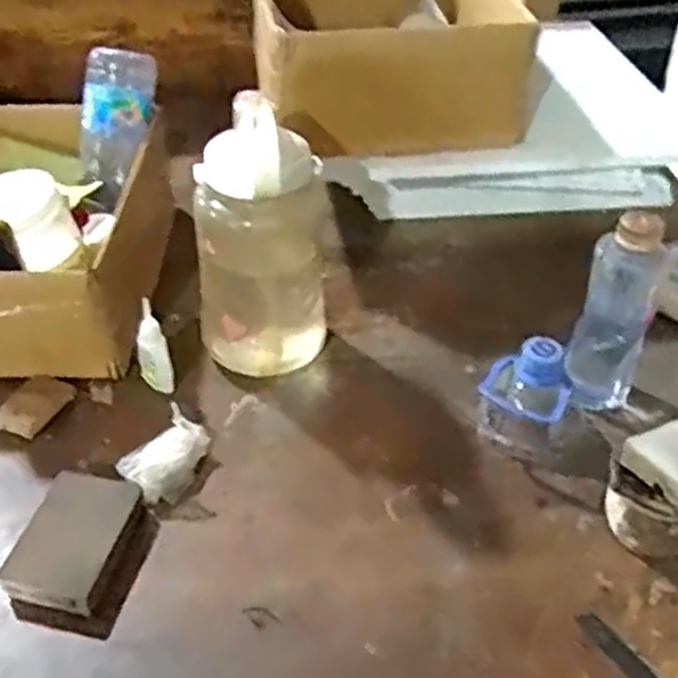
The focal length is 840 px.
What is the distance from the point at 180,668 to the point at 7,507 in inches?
7.63

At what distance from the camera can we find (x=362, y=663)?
1.851 ft

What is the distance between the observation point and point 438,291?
86.7cm

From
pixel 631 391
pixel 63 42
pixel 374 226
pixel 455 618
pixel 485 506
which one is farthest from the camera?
pixel 63 42

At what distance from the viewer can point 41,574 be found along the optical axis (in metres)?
0.58

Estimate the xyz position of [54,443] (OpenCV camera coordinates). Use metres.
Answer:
(-0.242, 0.089, 0.705)

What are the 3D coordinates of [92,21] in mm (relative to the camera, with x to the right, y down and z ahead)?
(-347, -448, 1158)

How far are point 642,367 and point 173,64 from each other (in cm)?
68.0

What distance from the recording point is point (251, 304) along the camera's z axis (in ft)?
2.37

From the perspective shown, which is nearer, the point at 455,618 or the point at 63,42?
the point at 455,618

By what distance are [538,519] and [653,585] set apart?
9.0 cm

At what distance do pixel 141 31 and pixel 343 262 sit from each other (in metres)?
0.49

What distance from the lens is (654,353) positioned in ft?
2.65

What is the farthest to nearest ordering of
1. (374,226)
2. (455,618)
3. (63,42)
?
1. (63,42)
2. (374,226)
3. (455,618)

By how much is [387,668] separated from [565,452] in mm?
241

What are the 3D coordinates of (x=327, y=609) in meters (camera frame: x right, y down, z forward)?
(-0.008, 0.187, 0.590)

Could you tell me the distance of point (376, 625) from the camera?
23.07 inches

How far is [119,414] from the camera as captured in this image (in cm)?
72.2

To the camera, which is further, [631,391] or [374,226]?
[374,226]

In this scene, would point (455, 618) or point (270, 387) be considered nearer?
point (455, 618)

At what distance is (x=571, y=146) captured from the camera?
0.85m

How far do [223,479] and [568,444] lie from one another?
0.28 metres

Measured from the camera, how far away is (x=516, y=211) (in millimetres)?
954
